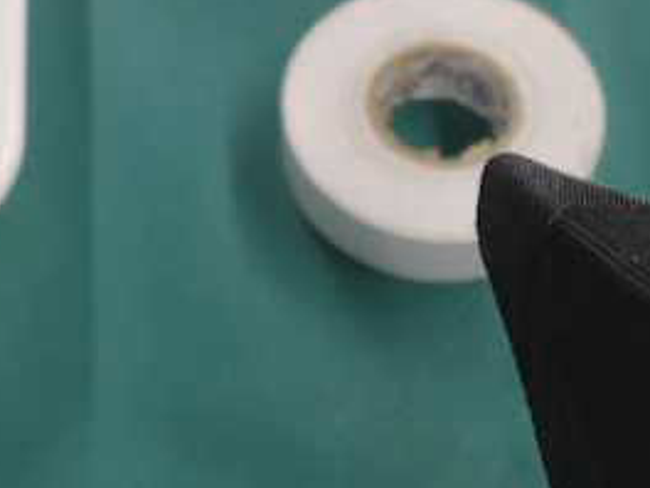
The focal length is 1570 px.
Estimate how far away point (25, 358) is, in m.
0.359
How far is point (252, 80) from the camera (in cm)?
40.0
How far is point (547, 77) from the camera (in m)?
0.373
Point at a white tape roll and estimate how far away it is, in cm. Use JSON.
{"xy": [390, 200], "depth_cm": 35.6}
